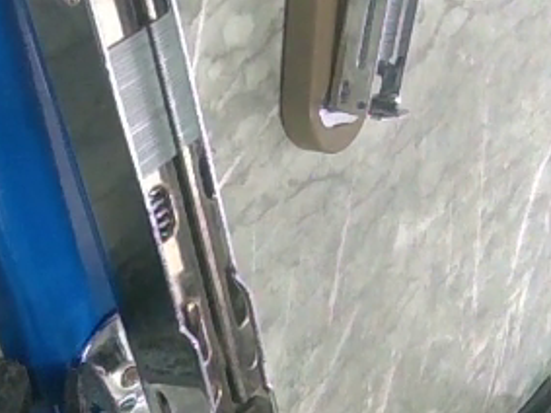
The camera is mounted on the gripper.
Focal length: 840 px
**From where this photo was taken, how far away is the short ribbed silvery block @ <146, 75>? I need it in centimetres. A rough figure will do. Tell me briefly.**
The short ribbed silvery block @ <146, 75> is at a depth of 13 centimetres.

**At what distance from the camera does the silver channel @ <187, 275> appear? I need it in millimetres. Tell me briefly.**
Relative to the camera, the silver channel @ <187, 275> sits at a depth of 141 millimetres.

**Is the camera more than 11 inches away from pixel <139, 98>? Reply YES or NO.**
NO

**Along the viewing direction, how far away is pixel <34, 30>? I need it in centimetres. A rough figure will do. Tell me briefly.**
The camera sees pixel <34, 30> at a depth of 12 centimetres.

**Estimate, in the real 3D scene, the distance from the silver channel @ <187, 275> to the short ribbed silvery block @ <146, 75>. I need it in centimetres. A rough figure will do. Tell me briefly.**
Going straight from the silver channel @ <187, 275> to the short ribbed silvery block @ <146, 75> covers 3 centimetres.

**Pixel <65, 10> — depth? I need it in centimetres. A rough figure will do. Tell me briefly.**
Measured from the camera, pixel <65, 10> is 12 centimetres away.

